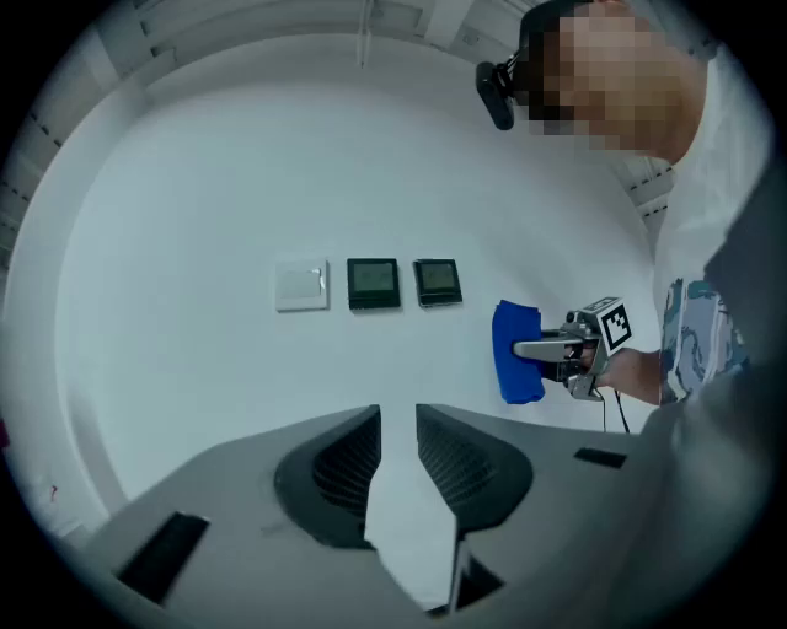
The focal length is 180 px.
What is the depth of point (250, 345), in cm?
25.9
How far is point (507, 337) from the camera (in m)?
0.252
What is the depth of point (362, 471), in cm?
8.2
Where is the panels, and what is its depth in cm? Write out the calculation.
Location: (373, 281)
Edge pixels: (348, 284), (399, 282)
Span in pixels = sqrt((399 - 348)^2 + (284 - 282)^2) = 51 px
Actual span: about 8.8 cm
Depth = focal length * actual span / span in pixels = 180 * 8.8 / 51 = 31.1 cm
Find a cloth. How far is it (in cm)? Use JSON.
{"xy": [517, 380], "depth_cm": 23.5}
